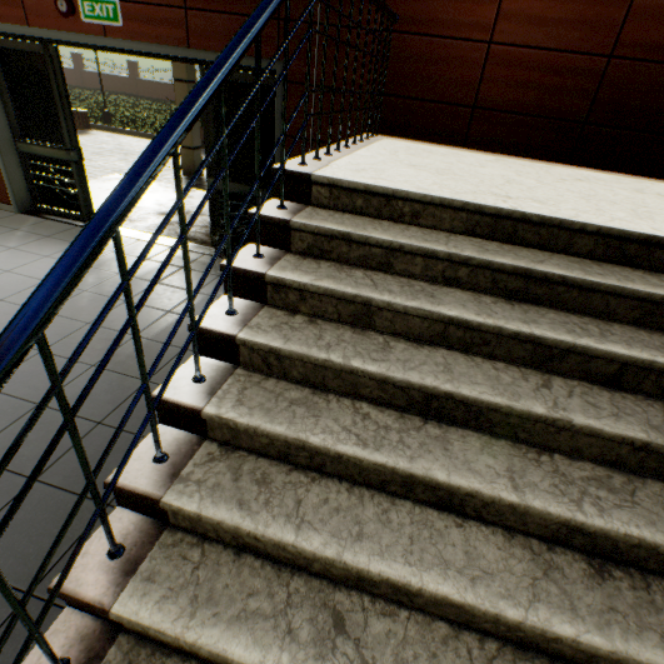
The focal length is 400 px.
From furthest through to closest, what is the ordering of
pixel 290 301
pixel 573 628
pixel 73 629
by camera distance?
pixel 290 301 → pixel 73 629 → pixel 573 628

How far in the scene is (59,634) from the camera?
53.3 inches

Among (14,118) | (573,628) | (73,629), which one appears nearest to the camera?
(573,628)

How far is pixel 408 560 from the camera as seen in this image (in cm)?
131

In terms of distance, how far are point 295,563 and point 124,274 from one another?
1.12 meters

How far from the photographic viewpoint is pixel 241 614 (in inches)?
50.9

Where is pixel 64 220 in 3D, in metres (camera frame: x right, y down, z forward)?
(-3.89, -1.62, 6.02)

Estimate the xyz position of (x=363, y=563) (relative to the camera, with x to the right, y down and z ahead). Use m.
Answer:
(0.10, 0.76, 1.29)

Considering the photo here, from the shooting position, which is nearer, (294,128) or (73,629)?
(73,629)

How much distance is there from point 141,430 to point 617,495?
170 centimetres

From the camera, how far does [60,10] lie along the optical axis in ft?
14.6

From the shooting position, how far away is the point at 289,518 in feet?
4.61

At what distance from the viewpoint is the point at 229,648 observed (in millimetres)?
1214

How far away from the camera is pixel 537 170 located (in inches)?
128

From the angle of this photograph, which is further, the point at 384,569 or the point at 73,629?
the point at 73,629

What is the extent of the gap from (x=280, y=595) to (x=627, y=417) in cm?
144

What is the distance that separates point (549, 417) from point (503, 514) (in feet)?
1.31

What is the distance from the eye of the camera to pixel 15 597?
40.9 inches

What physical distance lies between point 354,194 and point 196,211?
3.30 ft

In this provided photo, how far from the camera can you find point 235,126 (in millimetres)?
4830

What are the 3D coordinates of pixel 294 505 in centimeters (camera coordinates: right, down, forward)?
(-13, 63, 145)

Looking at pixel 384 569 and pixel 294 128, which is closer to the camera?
pixel 384 569

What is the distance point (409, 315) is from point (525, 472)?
775 mm
